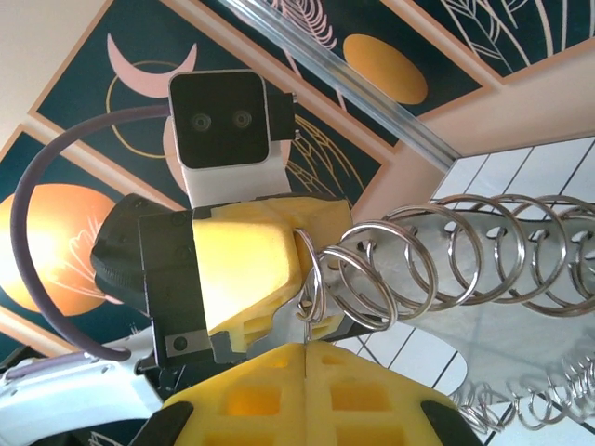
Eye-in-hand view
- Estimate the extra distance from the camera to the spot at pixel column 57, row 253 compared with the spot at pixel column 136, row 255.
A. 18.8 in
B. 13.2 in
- A.
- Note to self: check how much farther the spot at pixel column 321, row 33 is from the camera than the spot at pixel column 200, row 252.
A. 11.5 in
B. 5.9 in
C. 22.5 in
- C.
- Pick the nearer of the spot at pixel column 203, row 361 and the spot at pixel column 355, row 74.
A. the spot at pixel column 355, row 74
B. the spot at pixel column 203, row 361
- B.
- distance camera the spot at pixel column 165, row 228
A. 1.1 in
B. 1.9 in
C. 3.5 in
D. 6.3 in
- D.
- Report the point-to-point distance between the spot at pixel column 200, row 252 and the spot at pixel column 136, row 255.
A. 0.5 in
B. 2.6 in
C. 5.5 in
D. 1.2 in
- C.
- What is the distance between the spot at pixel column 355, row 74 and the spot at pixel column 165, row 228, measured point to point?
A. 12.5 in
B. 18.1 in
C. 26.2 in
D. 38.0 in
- C.
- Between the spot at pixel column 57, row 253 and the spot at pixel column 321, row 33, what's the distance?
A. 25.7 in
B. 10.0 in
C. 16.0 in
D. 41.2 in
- A.
